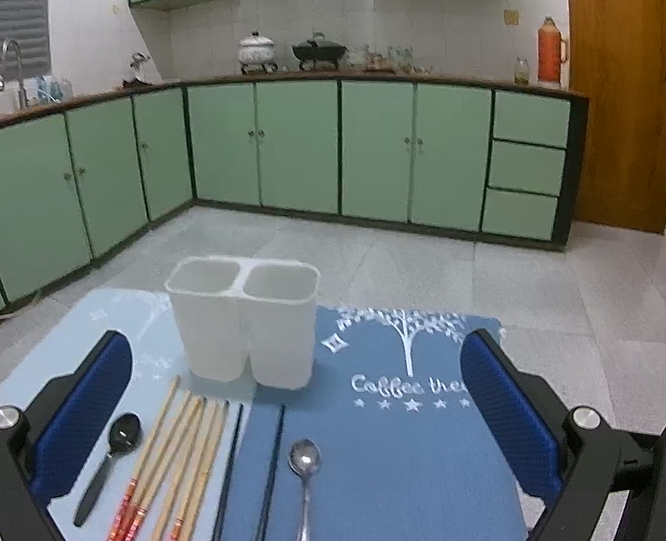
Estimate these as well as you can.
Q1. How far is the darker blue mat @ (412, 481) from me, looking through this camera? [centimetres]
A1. Close to 32.3 cm.

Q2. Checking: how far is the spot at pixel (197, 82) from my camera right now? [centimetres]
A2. 198.3 cm, roughly.

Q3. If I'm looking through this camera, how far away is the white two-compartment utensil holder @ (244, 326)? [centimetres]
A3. Depth: 39.4 cm.

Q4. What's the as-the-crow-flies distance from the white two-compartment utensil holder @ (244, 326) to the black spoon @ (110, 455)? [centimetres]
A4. roughly 19.5 cm

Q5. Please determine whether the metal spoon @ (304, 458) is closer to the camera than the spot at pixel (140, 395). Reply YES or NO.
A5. YES

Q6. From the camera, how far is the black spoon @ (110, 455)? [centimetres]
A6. The depth is 31.7 cm.

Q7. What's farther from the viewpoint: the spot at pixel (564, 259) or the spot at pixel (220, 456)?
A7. Farther: the spot at pixel (564, 259)

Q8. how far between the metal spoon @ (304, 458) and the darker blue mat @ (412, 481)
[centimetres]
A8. Around 10.1 cm.

